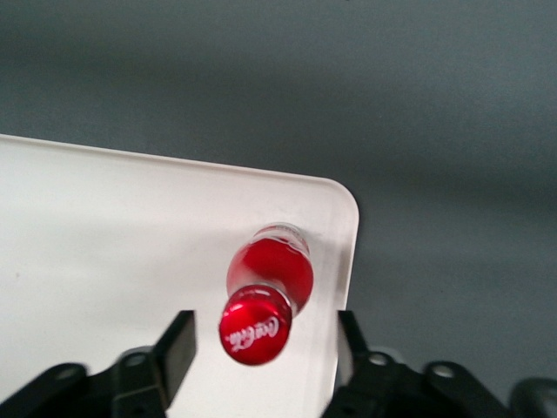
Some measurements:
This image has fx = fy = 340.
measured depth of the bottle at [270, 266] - 17.1 centimeters.
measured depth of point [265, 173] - 30.1 centimeters.
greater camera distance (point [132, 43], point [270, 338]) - Point [132, 43].
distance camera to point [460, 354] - 30.6 centimeters.
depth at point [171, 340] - 11.7 centimeters.
